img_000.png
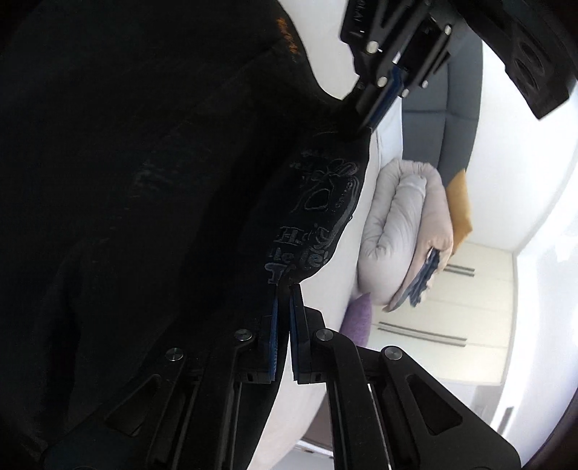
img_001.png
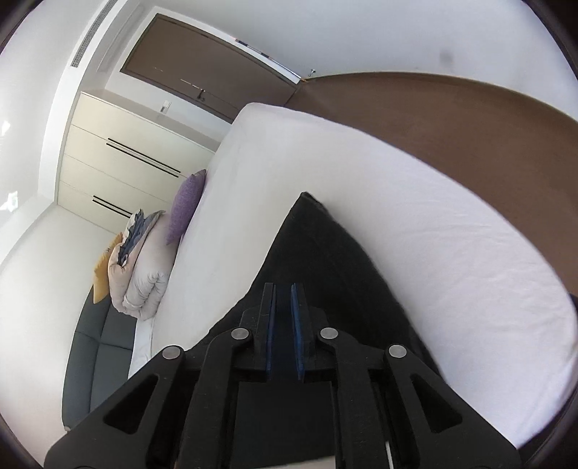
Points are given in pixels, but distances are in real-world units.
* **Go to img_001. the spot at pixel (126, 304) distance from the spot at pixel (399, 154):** 1.39 m
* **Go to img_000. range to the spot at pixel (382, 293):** 0.92 m
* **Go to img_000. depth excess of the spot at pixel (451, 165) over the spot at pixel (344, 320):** 0.46 m
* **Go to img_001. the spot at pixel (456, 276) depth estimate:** 0.08 m
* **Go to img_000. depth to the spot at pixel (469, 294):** 1.70 m
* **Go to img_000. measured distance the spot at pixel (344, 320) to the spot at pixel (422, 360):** 1.58 m
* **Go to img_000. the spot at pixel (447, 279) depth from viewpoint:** 1.87 m
